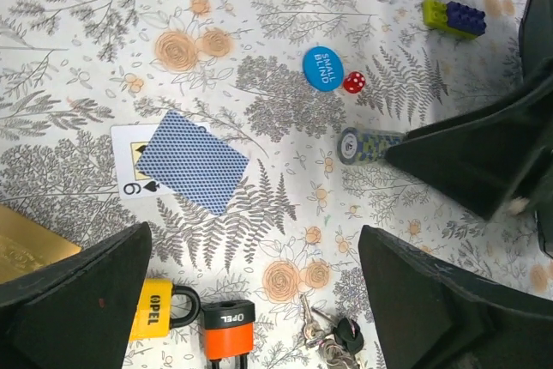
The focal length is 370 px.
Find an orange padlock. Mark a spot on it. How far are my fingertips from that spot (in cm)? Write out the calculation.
Where the fingertips would meet: at (255, 236), depth ≈ 14.9 cm
Orange padlock: at (230, 316), depth ≈ 30.4 cm
Forward = object depth - fingertip depth = 30.4 - 14.9 = 15.5 cm
Right of the fingertips ≈ -2.3 cm
Down from the fingertips ≈ 8.6 cm
Straight-line distance = √(forward² + right² + down²) = √(15.5² + (-2.3)² + 8.6²) = 17.9 cm
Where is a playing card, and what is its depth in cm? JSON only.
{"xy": [139, 185], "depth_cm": 31.2}
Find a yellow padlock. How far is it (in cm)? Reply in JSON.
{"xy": [153, 323], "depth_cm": 27.8}
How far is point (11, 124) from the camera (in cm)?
28.0
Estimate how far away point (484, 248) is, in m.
0.48
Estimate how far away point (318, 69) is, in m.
0.40
